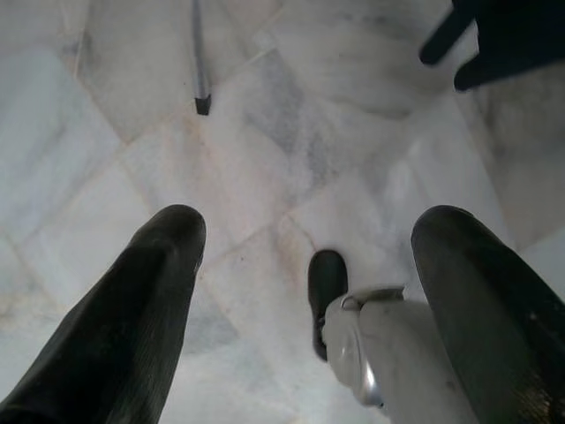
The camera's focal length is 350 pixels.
the camera and the marble floor at pixel (266, 132) more than 50 inches apart? no
Is it the case that pixel (330, 212) lies farther from the camera than pixel (382, 325)? yes
How much distance lies between pixel (18, 227) and the marble floor at pixel (266, 132), point to point, in inches? around 19.5 inches
what depth is pixel (3, 279) at
(Unit: inches) around 25.8 inches
Can you tell how far pixel (18, 227) is from the camera, in inches? around 25.8 inches
